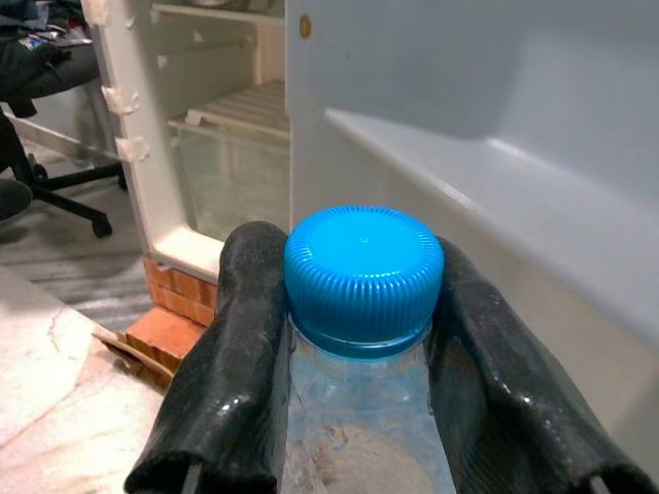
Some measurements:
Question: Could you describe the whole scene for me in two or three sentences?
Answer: Two black gripper fingers hold a clear, blue-capped bottle in the foreground. Behind it is a small white fridge with its door open, propped on reddish-brown blocks. A marbled pale surface is at the lower left, and the wheeled base of a dark chair stands on a grey floor further back.

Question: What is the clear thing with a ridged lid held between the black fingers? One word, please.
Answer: Bottle

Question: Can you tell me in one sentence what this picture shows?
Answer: A gripper with two black fingers holds a clear bottle with a blue cap in front of an open fridge.

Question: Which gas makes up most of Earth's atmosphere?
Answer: Nitrogen

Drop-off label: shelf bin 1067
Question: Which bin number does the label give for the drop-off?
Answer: The label gives bin 1067.

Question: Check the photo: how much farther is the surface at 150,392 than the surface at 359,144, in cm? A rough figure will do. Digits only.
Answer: 56

